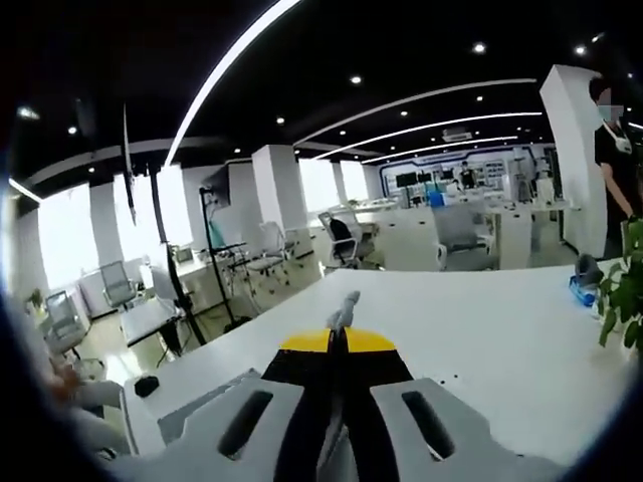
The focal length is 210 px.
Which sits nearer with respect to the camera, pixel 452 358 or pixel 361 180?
pixel 452 358

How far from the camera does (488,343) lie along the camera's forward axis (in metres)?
0.364

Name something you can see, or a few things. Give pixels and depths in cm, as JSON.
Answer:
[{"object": "counter", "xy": [482, 321], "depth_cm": 45.2}]

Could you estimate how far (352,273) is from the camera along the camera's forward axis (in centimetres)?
107.9

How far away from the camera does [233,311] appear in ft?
7.981

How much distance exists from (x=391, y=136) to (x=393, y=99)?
5.340ft

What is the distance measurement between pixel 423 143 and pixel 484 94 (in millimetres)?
2369

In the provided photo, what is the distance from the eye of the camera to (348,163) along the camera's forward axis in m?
4.901

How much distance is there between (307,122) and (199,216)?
3.073 metres

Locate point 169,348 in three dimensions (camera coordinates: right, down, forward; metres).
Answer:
(-1.629, 1.144, 1.424)

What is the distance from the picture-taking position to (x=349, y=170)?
16.199 ft

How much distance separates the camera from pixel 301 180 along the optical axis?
4.870 m

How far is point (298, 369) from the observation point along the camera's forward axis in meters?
0.065

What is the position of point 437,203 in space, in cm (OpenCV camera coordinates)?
(162.1, -48.4, 298.2)

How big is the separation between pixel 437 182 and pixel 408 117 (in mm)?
1733

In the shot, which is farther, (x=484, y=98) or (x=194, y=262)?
(x=484, y=98)

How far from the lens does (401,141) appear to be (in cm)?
496.3

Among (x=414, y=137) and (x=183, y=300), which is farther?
(x=414, y=137)
